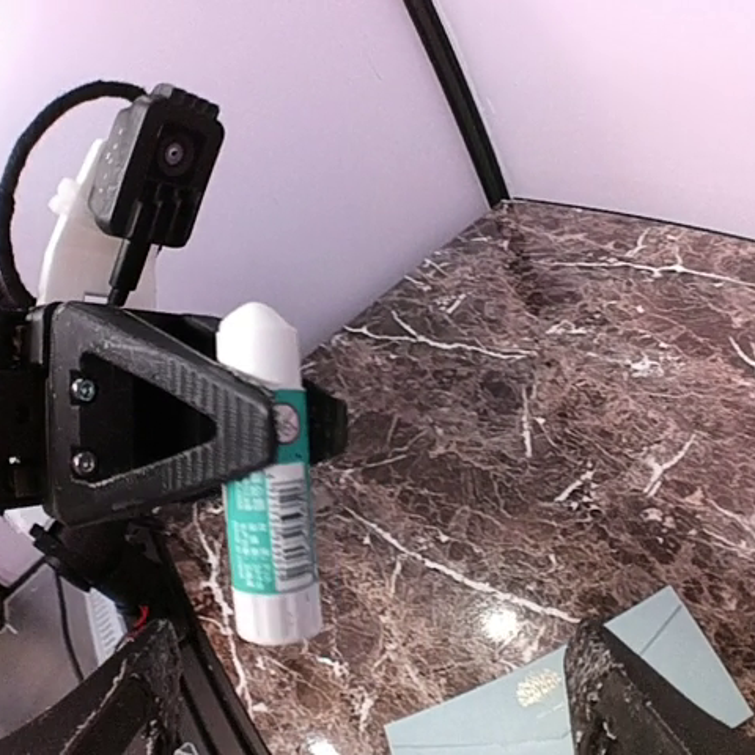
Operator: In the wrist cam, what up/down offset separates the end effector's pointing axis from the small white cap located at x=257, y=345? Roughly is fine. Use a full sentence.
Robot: The TCP, moving up or down in the tool frame to center on the small white cap located at x=257, y=345, needs to go 39 mm up.
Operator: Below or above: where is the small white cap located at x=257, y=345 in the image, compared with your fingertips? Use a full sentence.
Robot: The small white cap located at x=257, y=345 appears above the fingertips in the image.
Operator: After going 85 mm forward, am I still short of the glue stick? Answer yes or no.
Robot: no
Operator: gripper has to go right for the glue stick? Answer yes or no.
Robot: no
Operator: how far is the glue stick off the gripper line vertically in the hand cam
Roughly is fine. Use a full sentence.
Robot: In the tool frame, the up-or-down offset from the tool line to the glue stick is 6 mm up.
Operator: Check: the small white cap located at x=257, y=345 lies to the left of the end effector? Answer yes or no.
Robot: yes
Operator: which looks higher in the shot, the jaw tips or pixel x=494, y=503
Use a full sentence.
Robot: Pixel x=494, y=503 is higher in the shot.
